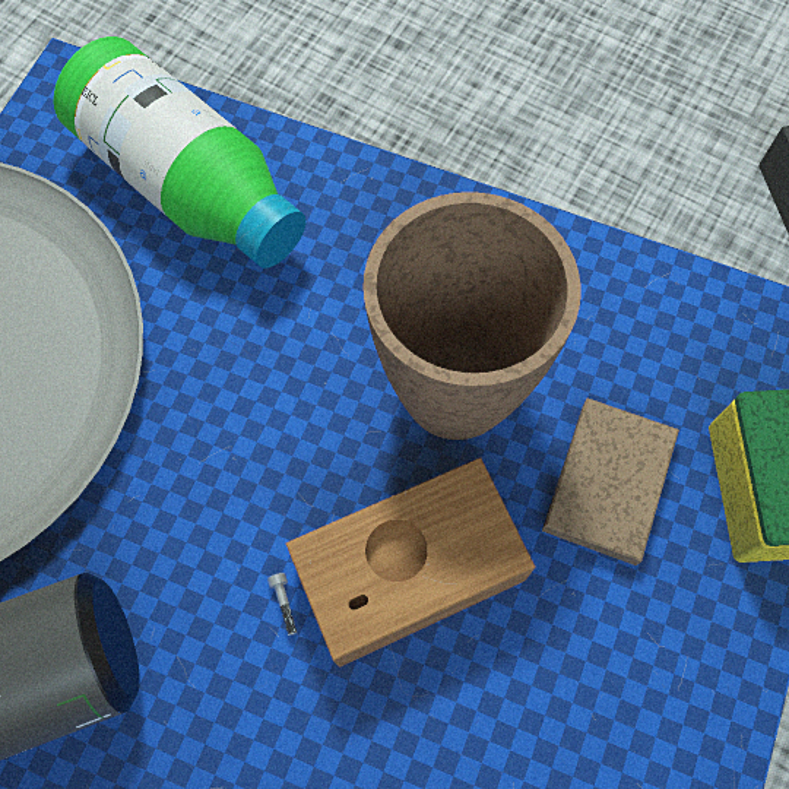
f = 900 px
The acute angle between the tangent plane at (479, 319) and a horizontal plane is 79 degrees.
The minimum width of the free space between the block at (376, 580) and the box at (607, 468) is 1.5 cm.
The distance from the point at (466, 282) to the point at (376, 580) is 12.3 cm.
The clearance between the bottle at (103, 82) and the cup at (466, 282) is 6.5 cm.
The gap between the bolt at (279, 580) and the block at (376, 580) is 0.6 cm.
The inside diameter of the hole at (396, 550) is 2.3 cm.
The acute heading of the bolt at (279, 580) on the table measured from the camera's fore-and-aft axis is 17 degrees.
